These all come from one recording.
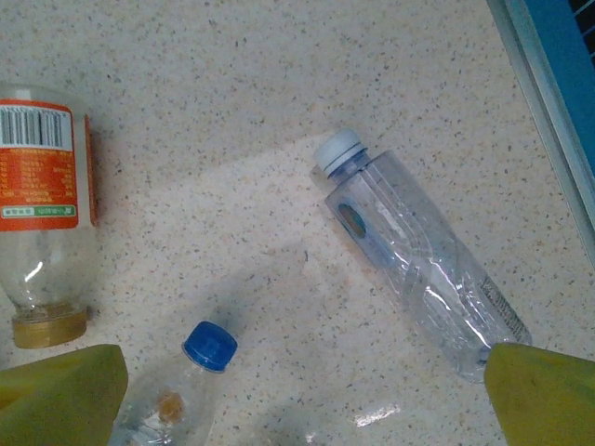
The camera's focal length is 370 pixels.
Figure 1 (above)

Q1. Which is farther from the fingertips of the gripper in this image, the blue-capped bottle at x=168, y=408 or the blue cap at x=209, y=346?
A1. blue-capped bottle

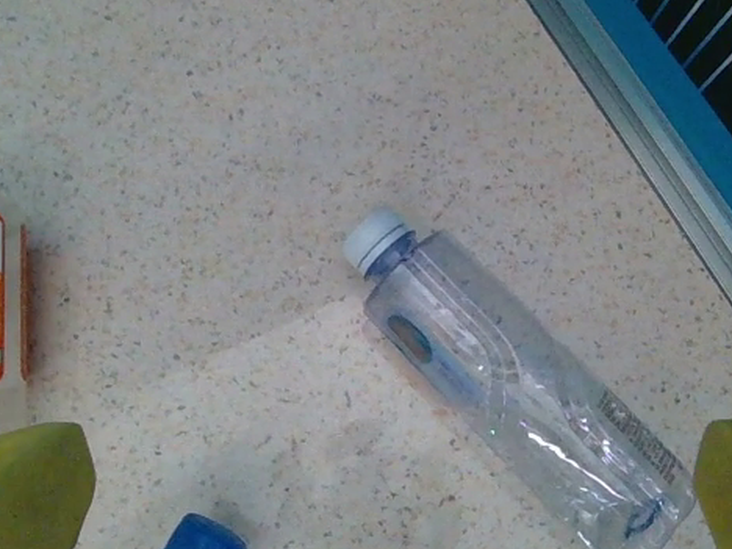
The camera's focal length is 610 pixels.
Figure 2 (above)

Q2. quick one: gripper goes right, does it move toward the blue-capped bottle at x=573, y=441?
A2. Yep

